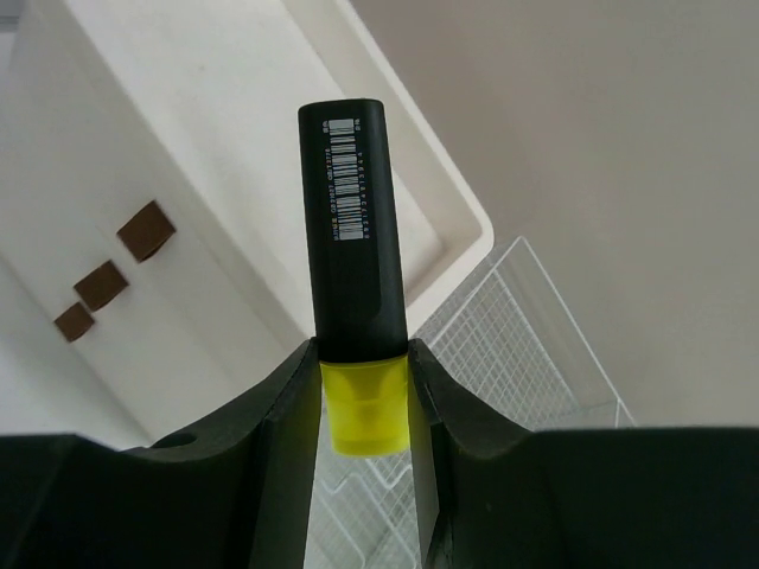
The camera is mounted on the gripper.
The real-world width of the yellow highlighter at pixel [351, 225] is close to 2.5 cm.
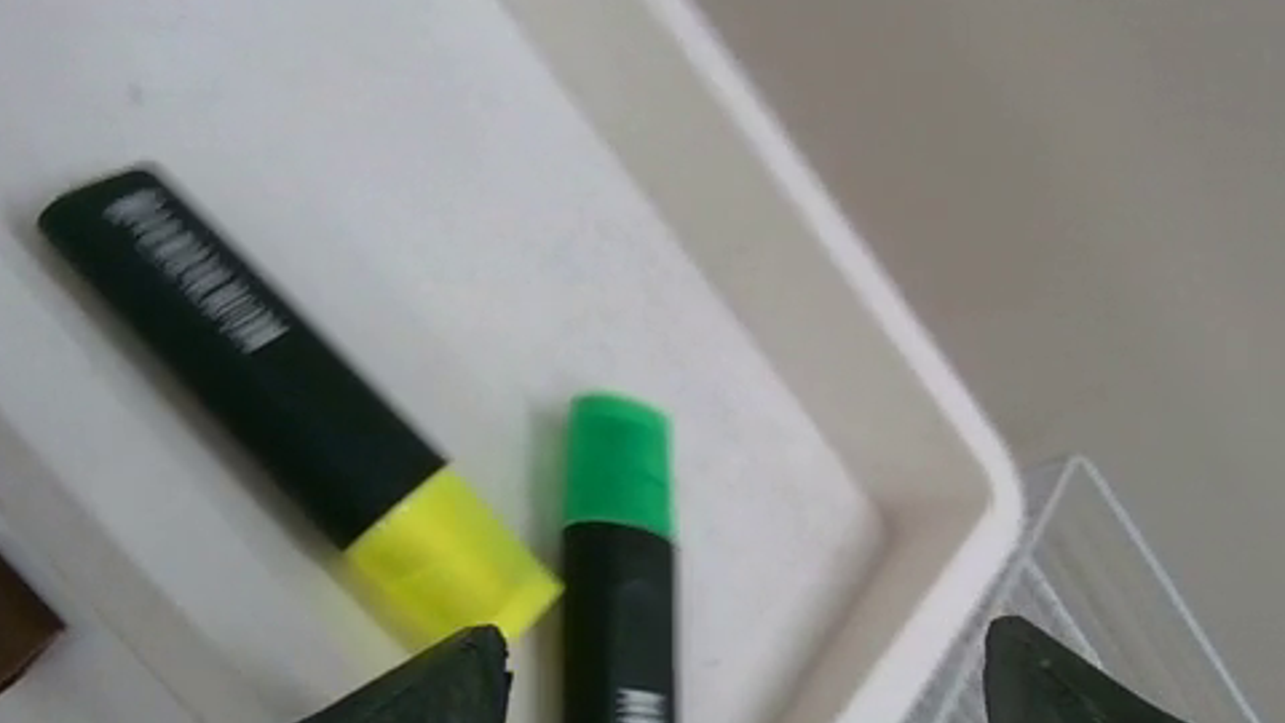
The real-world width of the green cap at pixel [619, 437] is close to 2.2 cm.
